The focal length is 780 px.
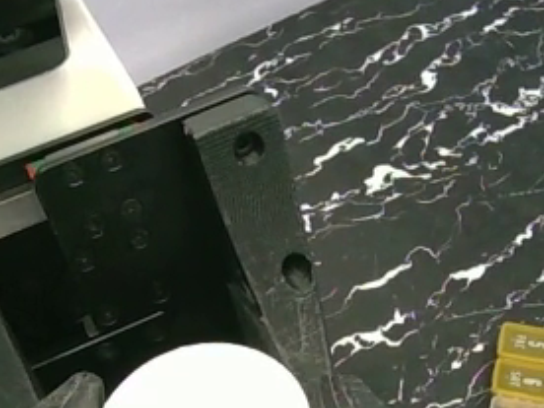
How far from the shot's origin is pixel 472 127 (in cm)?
71.4

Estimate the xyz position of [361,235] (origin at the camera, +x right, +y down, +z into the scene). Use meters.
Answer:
(0.073, 0.027, 0.638)

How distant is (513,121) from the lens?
2.344 feet

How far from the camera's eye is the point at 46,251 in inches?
7.92

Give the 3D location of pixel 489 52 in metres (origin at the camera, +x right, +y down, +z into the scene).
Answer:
(0.213, -0.146, 0.786)

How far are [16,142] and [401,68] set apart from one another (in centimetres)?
63.0

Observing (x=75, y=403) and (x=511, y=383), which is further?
(x=511, y=383)

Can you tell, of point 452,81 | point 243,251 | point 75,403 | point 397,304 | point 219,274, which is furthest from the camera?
point 452,81

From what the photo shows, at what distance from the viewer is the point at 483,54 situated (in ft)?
2.573

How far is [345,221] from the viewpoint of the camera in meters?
0.650

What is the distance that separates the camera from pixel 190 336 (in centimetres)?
22.1

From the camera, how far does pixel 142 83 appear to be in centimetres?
81.0

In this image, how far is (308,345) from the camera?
0.190 meters

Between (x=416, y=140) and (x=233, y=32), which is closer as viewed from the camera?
(x=416, y=140)

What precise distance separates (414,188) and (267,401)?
55.1cm

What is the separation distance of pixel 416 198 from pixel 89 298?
48.9cm

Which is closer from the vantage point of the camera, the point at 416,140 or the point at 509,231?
the point at 509,231

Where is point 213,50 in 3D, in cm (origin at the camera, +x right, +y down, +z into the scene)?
(-6.1, -15.9, 83.9)

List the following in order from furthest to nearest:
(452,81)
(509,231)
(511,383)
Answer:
(452,81) > (509,231) > (511,383)

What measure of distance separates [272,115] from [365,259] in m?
0.440

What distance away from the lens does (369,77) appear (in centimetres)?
77.7

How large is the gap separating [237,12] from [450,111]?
264 mm

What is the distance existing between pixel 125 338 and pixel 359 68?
0.616 metres
